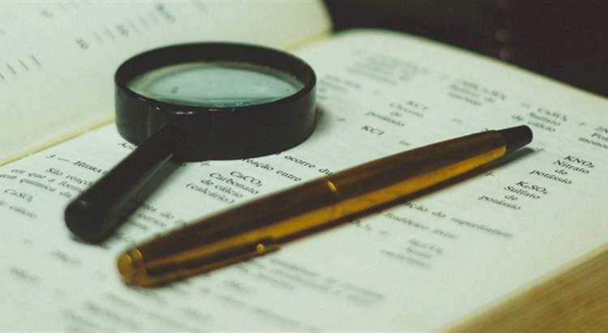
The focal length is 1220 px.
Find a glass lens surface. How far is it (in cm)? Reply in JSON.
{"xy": [215, 84], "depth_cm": 39.6}
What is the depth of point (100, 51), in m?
0.409
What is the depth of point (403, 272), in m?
0.320
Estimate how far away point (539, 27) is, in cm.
47.2
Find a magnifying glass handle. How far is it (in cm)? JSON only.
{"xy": [119, 189], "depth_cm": 33.0}
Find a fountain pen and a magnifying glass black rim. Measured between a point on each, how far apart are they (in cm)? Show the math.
Fountain pen: pixel (308, 207), depth ≈ 33.0 cm
Magnifying glass black rim: pixel (218, 120), depth ≈ 36.1 cm
Gap in the image plane ≈ 3.6 cm
Depth gap = 36.1 − 33.0 = 3.1 cm
Distance = √(gap in the image plane² + depth gap²) = √(3.6² + 3.1²) = 4.8 cm
